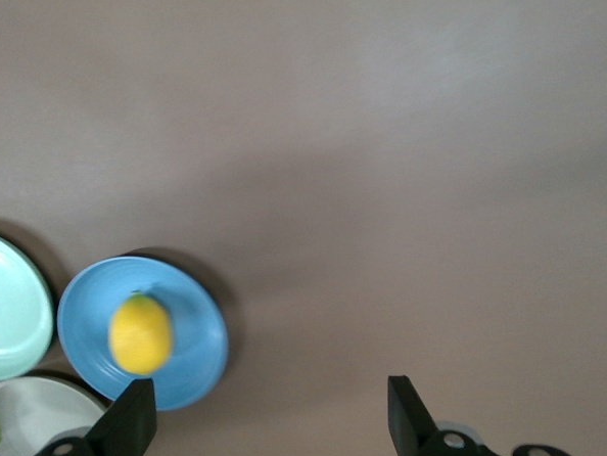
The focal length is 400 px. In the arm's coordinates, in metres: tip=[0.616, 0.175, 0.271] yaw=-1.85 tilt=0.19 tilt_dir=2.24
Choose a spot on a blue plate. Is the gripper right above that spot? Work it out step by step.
Blue plate: pixel (99, 288)
Where the gripper would land: (313, 229)
Gap right in the image ≈ -0.243 m
Gap up in the image ≈ -0.070 m
Image right, in the arm's axes = (cos(yaw), sin(yaw)) = (cos(-1.85), sin(-1.85)) = (-0.276, -0.961)
Image up, in the arm's axes = (-sin(yaw), cos(yaw)) = (0.961, -0.276)
Move = gap right · image right + gap up · image up = -0.243 · (-0.276, -0.961) + (-0.070) · (0.961, -0.276) = (0.000, 0.253) m
New position = tip + move = (0.616, 0.175) + (0.000, 0.253) = (0.616, 0.428) m
Distance to move = √(0.000² + 0.253²) = 0.253 m
Lined up (within 0.02 m)? 0.253 ≥ 0.02, so no
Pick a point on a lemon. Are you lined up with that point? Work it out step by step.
Lemon: pixel (140, 339)
Where the gripper would land: (313, 229)
Gap right in the image ≈ -0.178 m
Gap up in the image ≈ -0.108 m
Image right, in the arm's axes = (cos(yaw), sin(yaw)) = (cos(-1.85), sin(-1.85)) = (-0.276, -0.961)
Image up, in the arm's axes = (-sin(yaw), cos(yaw)) = (0.961, -0.276)
Move = gap right · image right + gap up · image up = -0.178 · (-0.276, -0.961) + (-0.108) · (0.961, -0.276) = (-0.055, 0.201) m
New position = tip + move = (0.616, 0.175) + (-0.055, 0.201) = (0.561, 0.376) m
Distance to move = √((-0.055)² + 0.201²) = 0.208 m
Lined up (within 0.02 m)? 0.208 ≥ 0.02, so no
